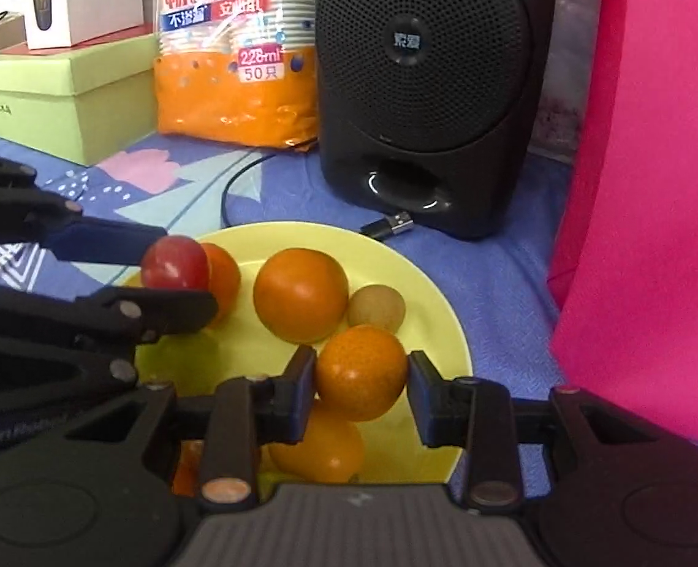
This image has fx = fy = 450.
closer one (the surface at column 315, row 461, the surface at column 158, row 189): the surface at column 315, row 461
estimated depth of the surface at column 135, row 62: 31.7 cm
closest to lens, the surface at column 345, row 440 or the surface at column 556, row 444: the surface at column 556, row 444
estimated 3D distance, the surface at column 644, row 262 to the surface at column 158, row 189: 30.1 cm
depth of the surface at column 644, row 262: 13.2 cm
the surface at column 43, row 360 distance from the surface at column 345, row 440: 9.2 cm
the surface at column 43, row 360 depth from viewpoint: 8.6 cm
